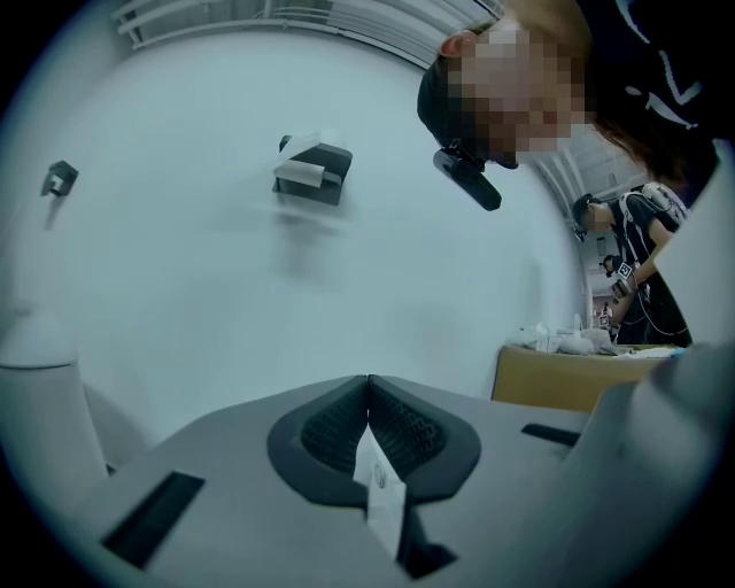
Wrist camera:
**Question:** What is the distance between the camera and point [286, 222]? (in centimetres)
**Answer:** 39 centimetres.

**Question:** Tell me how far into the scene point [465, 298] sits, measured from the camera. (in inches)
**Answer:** 22 inches.

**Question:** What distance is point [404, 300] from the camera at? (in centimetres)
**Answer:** 48 centimetres.

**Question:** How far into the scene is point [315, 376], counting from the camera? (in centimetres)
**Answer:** 38 centimetres.

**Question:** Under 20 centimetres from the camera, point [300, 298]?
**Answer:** No.

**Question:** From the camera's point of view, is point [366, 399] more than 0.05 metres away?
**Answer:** Yes.

